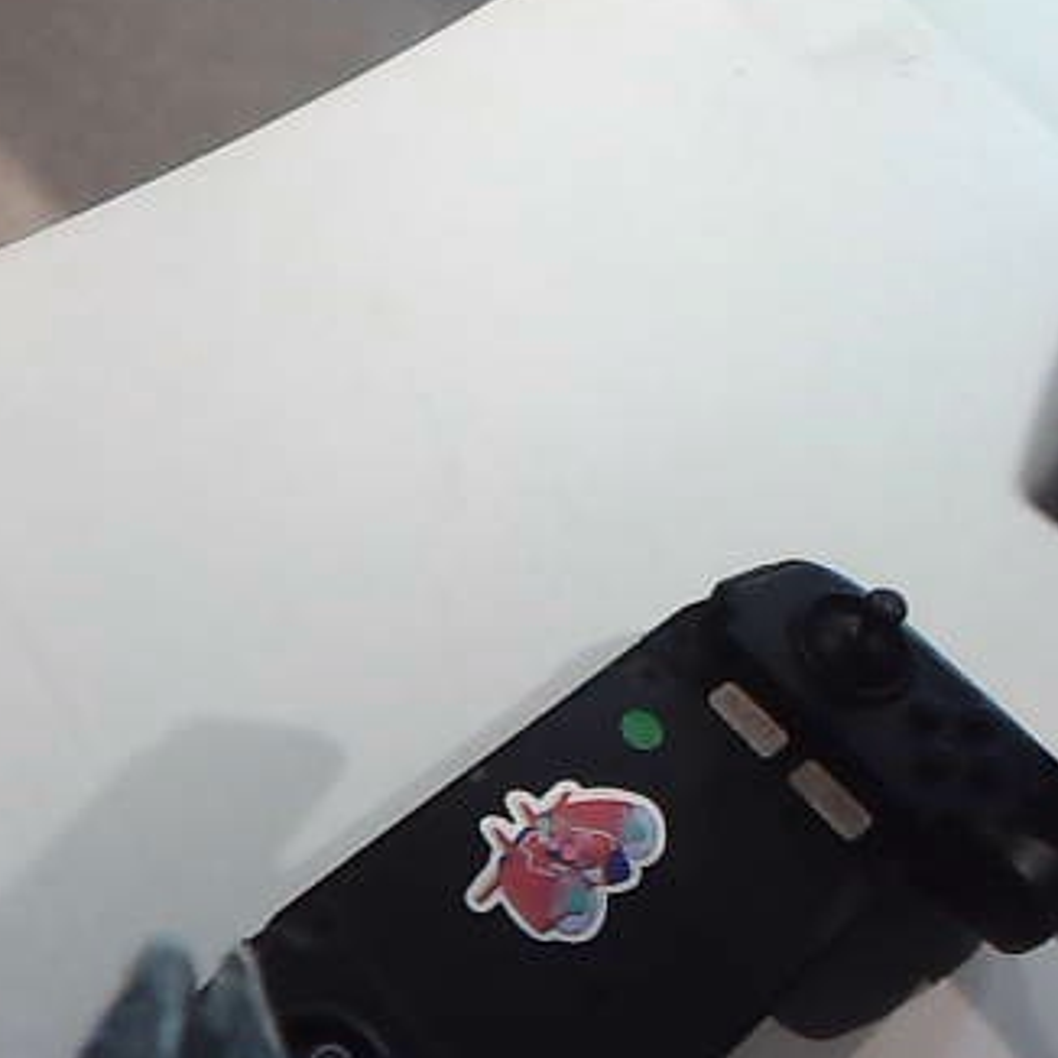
The width across the red sticker works out to 3.5 centimetres.
The red sticker appears at a camera distance of 33.5 centimetres.
